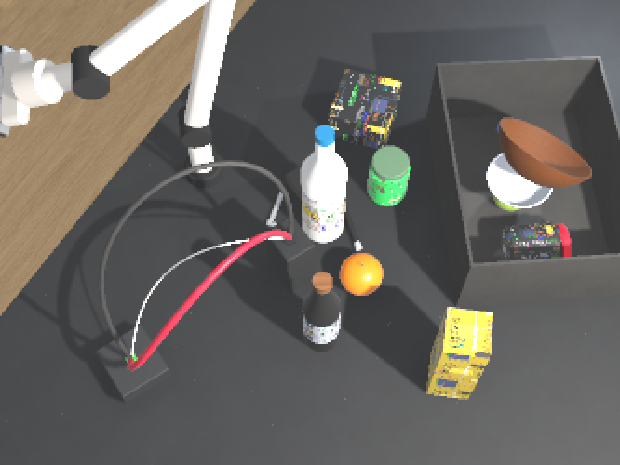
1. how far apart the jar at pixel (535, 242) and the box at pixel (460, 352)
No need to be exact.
The 3D distance between the jar at pixel (535, 242) and the box at pixel (460, 352) comes to 1 ft.
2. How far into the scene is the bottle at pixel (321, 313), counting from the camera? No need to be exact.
From the viewpoint of this photo, the bottle at pixel (321, 313) is 5 ft away.
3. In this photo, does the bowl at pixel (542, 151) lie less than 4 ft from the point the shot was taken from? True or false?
false
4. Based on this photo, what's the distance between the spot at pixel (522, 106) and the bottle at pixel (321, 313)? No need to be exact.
Between the spot at pixel (522, 106) and the bottle at pixel (321, 313), the distance is 2 ft.
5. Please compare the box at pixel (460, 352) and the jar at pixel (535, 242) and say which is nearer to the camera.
Of the box at pixel (460, 352) and the jar at pixel (535, 242), the camera is closer to the box.
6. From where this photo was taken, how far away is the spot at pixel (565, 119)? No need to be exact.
The z-distance from the camera to the spot at pixel (565, 119) is 6 ft.
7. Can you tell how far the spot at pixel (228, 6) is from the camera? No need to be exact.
The camera is separated from the spot at pixel (228, 6) by 4 ft.
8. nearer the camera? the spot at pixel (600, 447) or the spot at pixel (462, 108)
Of the spot at pixel (600, 447) and the spot at pixel (462, 108), the shallower in depth is the spot at pixel (600, 447).
